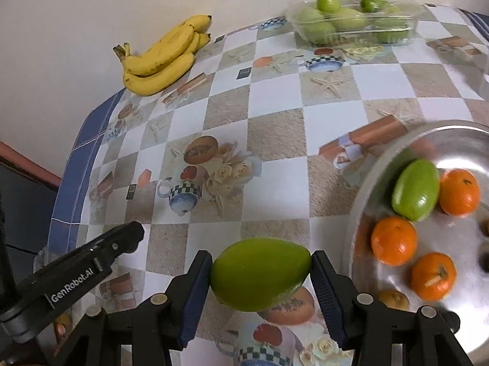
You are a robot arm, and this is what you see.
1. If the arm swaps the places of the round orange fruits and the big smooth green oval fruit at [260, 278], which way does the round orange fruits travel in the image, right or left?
left
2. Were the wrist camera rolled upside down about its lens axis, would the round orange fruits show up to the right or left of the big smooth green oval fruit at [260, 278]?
left
